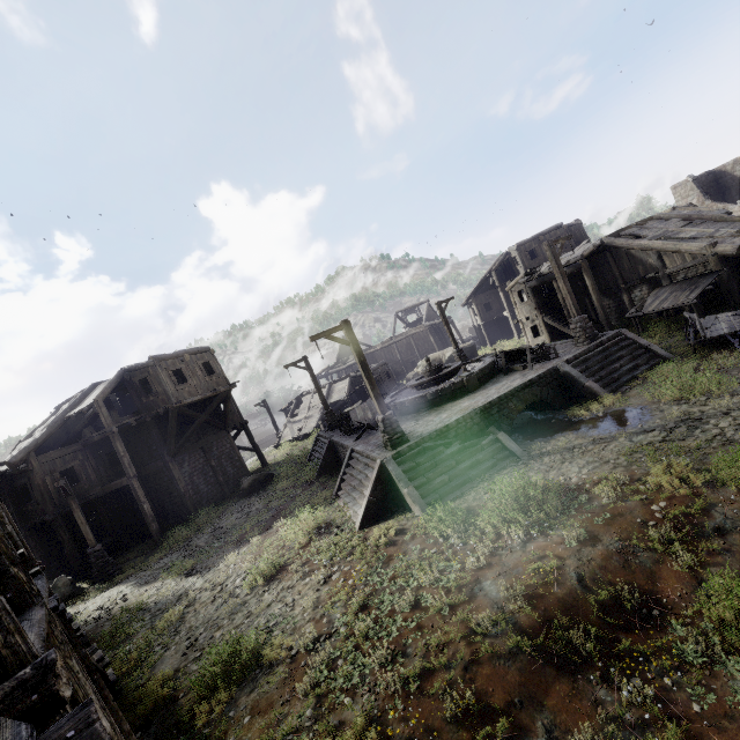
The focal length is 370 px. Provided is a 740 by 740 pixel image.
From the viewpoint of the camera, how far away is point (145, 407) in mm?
21562

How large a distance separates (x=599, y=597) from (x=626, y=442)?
5.29 metres

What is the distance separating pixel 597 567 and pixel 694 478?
2.84m

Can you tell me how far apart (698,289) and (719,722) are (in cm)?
1950

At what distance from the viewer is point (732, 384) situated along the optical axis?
10156 mm

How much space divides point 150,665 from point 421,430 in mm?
9979

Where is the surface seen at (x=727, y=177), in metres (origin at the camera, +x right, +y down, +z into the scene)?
(34.30, -18.45, 35.47)

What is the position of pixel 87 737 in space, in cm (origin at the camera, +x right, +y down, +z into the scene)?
(-119, 154, 155)

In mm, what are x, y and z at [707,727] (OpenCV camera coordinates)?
(3839, 4077, 4215)

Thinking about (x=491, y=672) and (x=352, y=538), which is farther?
(x=352, y=538)

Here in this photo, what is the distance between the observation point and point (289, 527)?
12641mm

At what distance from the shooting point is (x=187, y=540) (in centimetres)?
1830

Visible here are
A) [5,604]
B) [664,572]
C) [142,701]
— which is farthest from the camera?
[142,701]

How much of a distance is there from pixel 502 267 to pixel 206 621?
4122 centimetres

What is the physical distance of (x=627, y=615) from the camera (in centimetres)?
590

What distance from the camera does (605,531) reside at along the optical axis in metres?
7.26

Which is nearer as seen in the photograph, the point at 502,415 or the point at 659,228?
the point at 502,415

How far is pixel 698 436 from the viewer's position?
29.0ft

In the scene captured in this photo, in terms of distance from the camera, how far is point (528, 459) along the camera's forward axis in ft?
37.2

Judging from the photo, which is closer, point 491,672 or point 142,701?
point 491,672

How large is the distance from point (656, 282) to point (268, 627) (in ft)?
82.1

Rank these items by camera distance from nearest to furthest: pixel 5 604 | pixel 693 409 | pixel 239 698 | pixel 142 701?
pixel 5 604 → pixel 239 698 → pixel 142 701 → pixel 693 409

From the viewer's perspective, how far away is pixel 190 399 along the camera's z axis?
21859 millimetres
